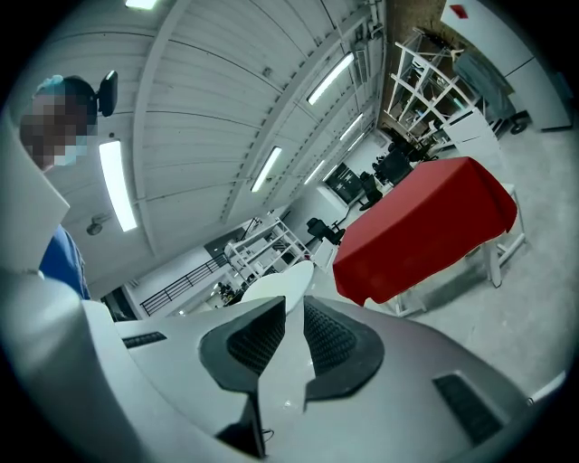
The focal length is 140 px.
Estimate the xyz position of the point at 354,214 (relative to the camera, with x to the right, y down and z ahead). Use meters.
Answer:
(2.540, -0.683, 5.313)

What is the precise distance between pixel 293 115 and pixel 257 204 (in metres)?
2.945

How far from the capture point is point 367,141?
14.490 feet

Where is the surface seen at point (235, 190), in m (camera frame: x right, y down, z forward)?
(-1.232, -0.895, 2.789)

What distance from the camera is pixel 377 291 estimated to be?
582mm

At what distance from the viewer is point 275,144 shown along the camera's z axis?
8.650 feet

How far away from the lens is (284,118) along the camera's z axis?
192.6 centimetres

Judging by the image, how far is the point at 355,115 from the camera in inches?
143.10

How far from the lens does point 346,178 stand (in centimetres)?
501.5

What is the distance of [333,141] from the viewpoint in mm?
4369

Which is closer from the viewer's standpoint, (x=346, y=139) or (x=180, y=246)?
(x=180, y=246)

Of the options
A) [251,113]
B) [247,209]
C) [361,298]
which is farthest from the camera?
[247,209]

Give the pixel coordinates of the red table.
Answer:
(425, 226)

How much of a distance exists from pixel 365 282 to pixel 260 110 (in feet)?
8.197

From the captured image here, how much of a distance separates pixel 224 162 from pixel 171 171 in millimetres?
892

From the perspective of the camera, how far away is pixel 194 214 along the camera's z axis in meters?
2.457

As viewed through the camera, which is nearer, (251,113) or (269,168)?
(251,113)

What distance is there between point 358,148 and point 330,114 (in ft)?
8.175
